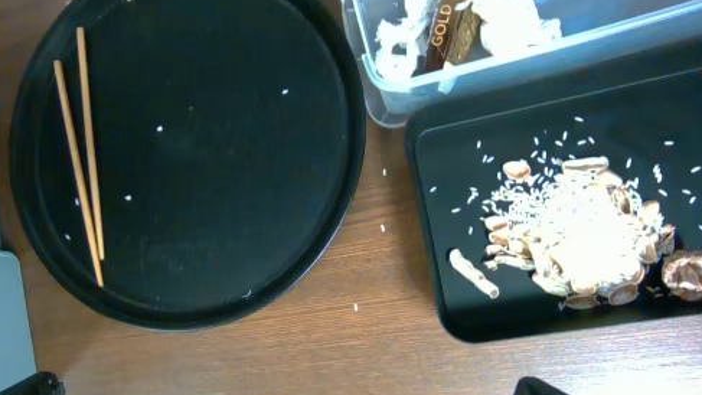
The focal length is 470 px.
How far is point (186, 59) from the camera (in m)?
0.461
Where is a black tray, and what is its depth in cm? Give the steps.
Location: (668, 94)
Opposite edges: (574, 74), (623, 321)
Size in pixels = √((623 − 574)² + (321 − 74)²) = 252 px
Physical size ≈ 19.9 cm
Distance from the camera = focal length × physical size ÷ size in pixels = 470 × 19.9 ÷ 252 = 37.1 cm
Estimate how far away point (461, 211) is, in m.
0.395
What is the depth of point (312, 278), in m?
0.423
